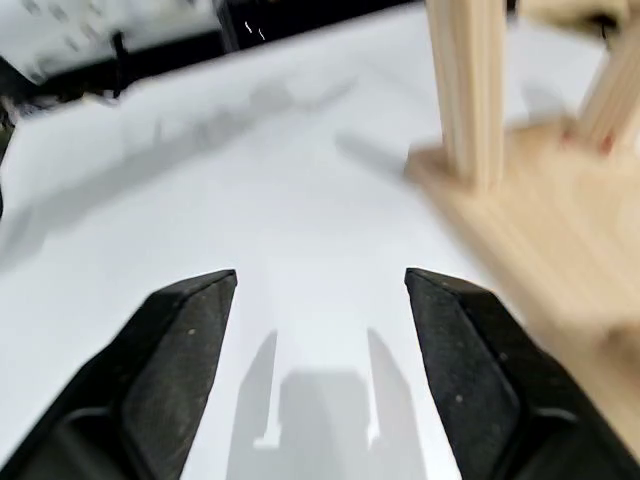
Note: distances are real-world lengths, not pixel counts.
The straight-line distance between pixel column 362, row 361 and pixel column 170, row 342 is 128 mm.
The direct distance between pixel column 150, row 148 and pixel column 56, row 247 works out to 154 mm.
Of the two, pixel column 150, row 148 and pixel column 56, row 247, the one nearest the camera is pixel column 56, row 247.
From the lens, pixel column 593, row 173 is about 234 mm away.
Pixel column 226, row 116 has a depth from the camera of 389 mm.
